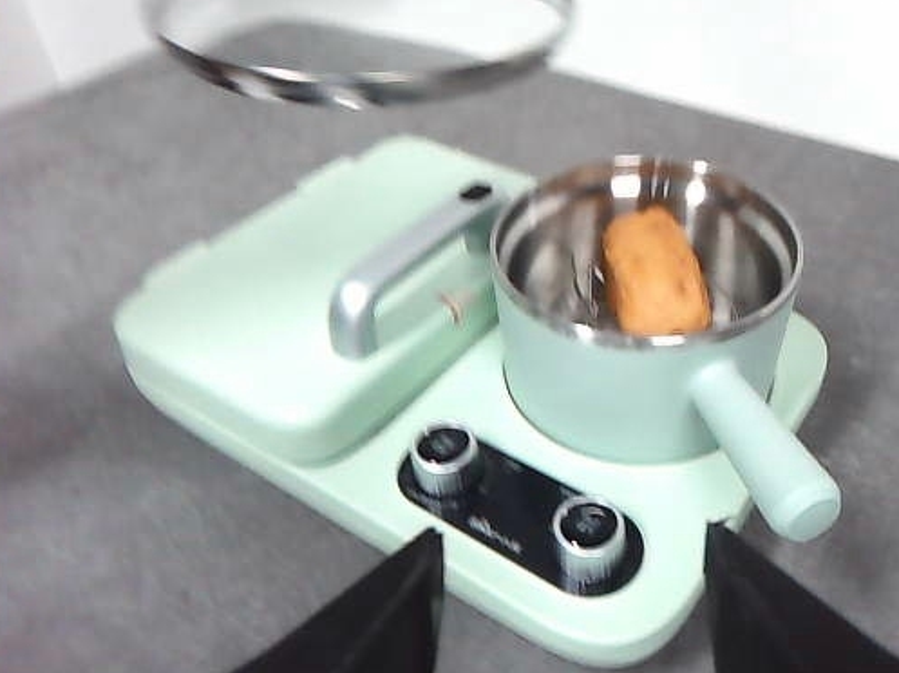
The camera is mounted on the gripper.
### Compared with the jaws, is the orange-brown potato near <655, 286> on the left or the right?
Right.

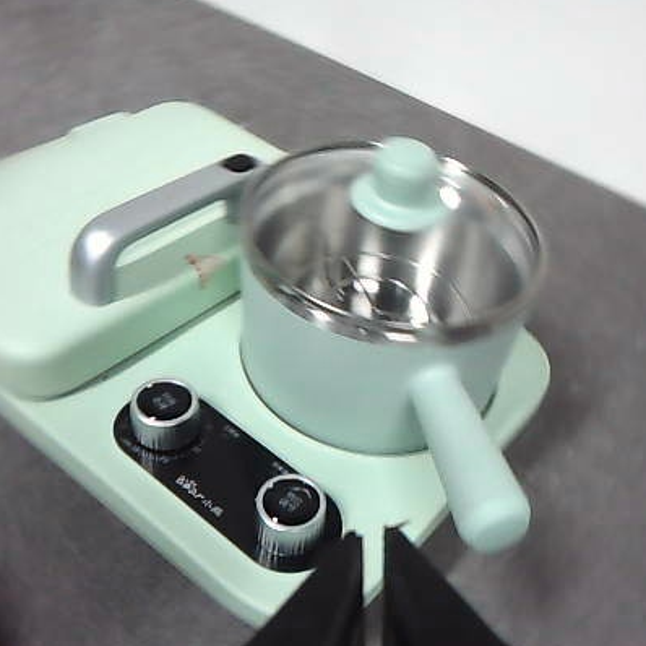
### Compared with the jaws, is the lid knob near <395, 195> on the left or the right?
Right.

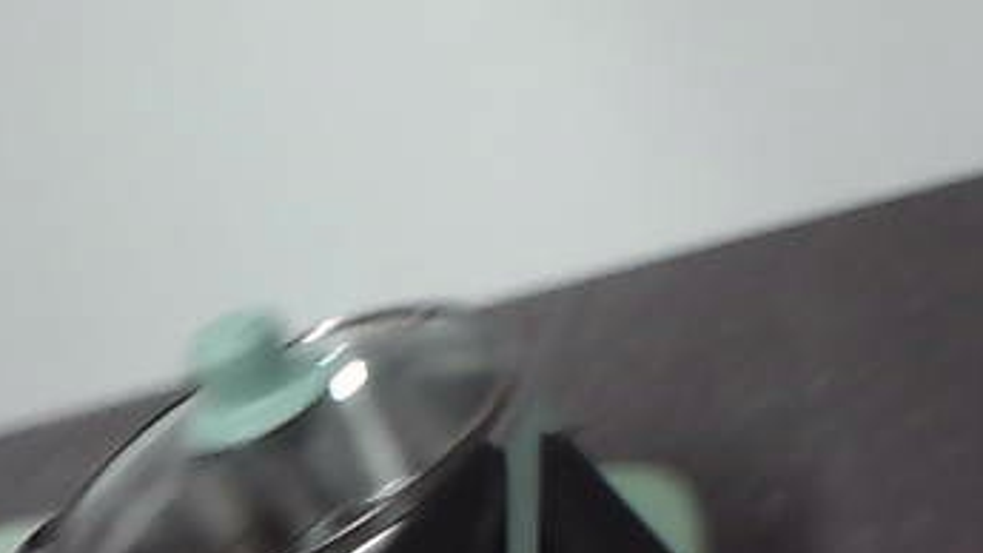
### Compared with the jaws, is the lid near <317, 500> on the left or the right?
Left.

